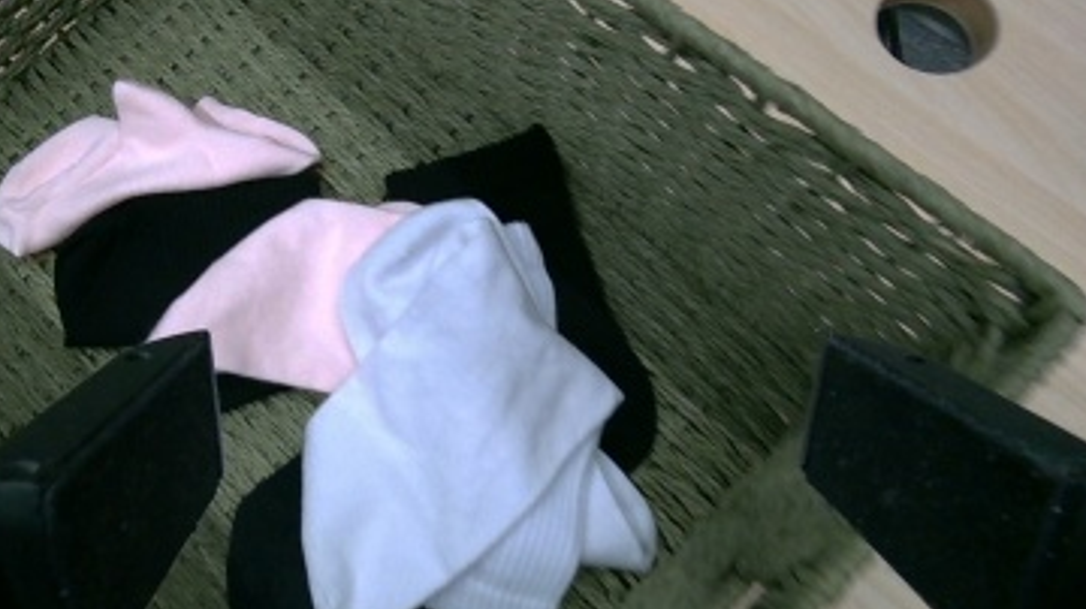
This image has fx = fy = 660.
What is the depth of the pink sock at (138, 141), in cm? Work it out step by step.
Actual size ≈ 5.0 cm
Edges: (120, 81), (153, 191)
Size in pixels = sqrt((153 - 120)^2 + (191 - 81)^2) = 115 px
Distance from the camera = focal length * actual size / size in pixels = 660 * 5.0 / 115 = 28.7 cm
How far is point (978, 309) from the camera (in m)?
0.16
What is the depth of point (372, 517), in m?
0.24
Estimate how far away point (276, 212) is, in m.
0.28
